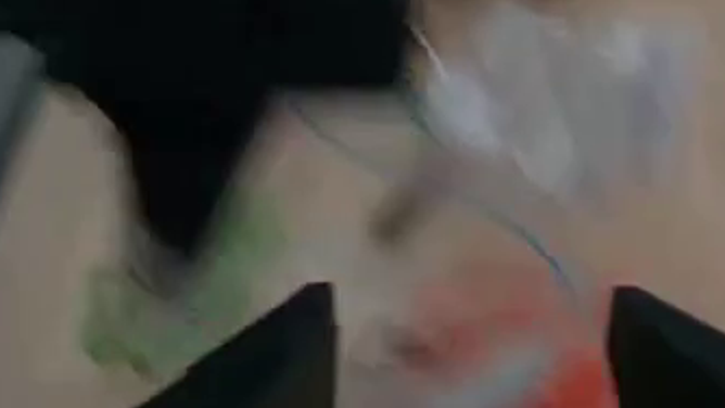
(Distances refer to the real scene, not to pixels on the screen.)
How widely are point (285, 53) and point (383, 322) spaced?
0.315 m

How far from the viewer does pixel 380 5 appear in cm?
11.9

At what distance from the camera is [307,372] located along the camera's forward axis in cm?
8.7

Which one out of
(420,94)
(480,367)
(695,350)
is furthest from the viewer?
(420,94)

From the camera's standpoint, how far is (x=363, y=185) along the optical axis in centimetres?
48.8

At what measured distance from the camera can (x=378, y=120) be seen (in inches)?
20.81

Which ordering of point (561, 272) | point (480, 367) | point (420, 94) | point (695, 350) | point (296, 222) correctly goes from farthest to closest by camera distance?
1. point (420, 94)
2. point (296, 222)
3. point (561, 272)
4. point (480, 367)
5. point (695, 350)

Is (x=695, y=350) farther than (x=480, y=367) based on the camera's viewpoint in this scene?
No

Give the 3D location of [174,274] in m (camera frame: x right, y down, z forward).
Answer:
(-0.055, 0.021, 0.211)

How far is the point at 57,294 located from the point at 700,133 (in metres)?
0.444

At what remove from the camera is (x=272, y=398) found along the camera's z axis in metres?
0.073

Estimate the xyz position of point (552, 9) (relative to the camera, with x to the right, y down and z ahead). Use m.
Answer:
(0.161, -0.164, 0.586)

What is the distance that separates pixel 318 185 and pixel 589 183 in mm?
184

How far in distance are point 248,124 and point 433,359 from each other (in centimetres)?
23.9

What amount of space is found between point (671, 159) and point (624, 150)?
32 mm

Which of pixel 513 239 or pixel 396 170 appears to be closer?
pixel 513 239

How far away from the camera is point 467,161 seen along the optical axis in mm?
487

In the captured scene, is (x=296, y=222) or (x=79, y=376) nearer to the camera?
(x=79, y=376)

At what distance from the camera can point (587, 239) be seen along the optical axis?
1.418ft

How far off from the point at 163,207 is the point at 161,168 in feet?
0.040

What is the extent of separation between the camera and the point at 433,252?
0.443 metres

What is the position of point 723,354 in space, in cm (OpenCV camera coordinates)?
(4.0, 1.7, 7.6)

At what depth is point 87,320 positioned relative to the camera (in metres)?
0.446
